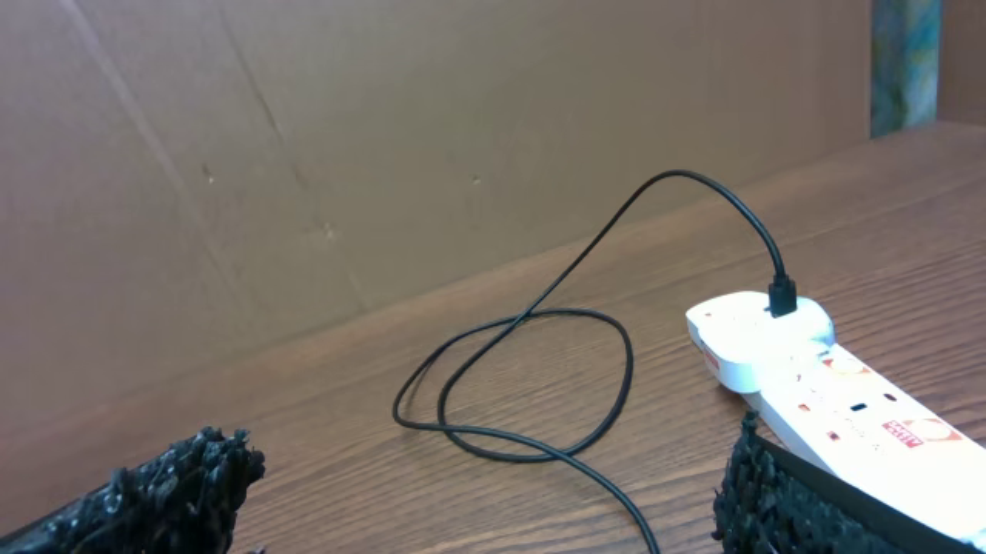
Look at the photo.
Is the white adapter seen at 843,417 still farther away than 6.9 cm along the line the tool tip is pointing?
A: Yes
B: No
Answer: A: Yes
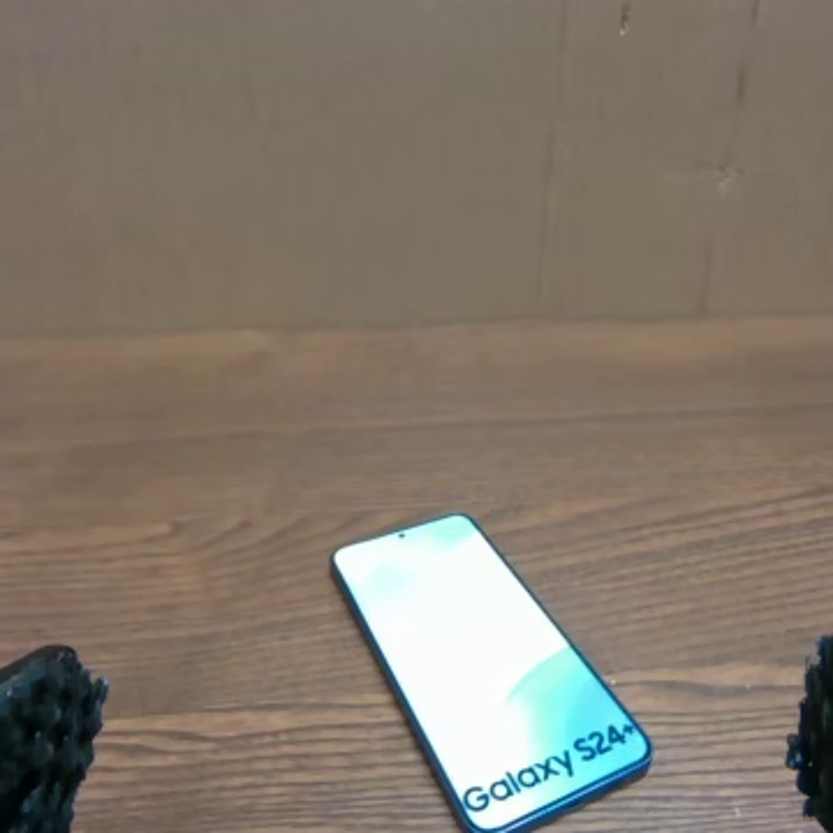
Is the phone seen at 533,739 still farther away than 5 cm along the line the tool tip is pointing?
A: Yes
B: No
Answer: A: Yes
